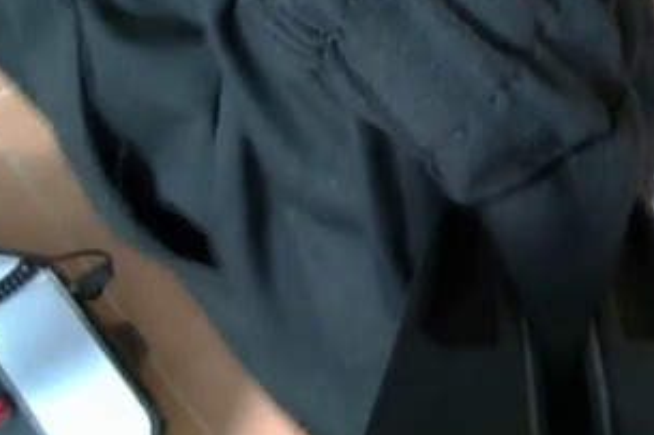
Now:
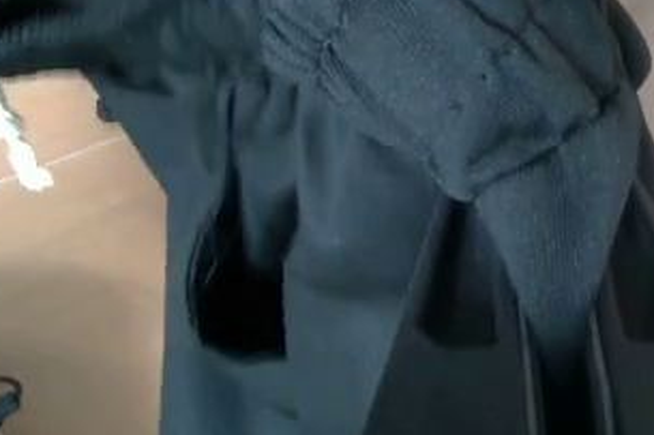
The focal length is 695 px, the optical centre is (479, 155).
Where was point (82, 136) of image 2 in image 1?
hidden
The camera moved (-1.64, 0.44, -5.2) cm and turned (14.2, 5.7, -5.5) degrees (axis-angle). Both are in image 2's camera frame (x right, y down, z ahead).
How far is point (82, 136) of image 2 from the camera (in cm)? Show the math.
Match in image 1: hidden, so can't triangulate
Depth by eye ≈ 117.3 cm
